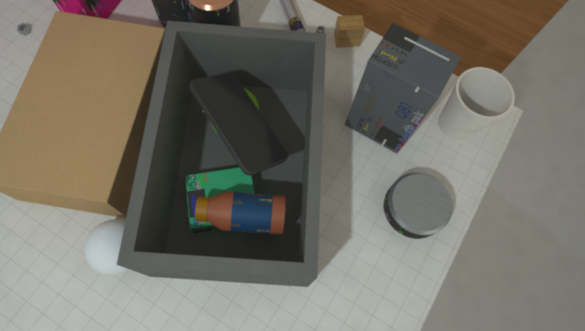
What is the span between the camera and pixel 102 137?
497mm

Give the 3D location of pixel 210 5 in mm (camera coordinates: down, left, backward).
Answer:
(-204, 105, -523)

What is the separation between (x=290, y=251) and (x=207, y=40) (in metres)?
0.29

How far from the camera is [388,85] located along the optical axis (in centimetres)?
47.4

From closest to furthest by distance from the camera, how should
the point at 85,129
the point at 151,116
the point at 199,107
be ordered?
1. the point at 151,116
2. the point at 85,129
3. the point at 199,107

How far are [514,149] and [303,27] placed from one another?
3.864 ft

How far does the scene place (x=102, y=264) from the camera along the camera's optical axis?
0.47m

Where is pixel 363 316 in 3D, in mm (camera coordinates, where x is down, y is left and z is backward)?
(189, -89, -514)

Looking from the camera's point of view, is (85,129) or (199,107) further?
(199,107)

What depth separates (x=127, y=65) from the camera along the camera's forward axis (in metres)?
0.53

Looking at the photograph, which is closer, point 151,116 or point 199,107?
point 151,116

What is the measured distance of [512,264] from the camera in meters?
1.35

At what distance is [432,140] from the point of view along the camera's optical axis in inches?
23.84

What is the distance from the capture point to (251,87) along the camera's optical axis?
2.034 ft

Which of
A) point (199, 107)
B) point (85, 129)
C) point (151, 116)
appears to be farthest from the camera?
point (199, 107)

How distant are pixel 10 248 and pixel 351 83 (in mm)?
520

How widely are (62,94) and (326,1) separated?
859 millimetres

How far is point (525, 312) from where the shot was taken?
51.13 inches

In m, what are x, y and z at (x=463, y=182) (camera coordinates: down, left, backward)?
(0.024, -0.243, -0.584)

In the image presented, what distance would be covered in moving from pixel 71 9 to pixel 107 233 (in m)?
0.36

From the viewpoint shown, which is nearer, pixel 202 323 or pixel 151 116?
pixel 151 116

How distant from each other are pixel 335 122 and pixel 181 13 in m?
0.28

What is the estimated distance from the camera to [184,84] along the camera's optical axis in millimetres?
564
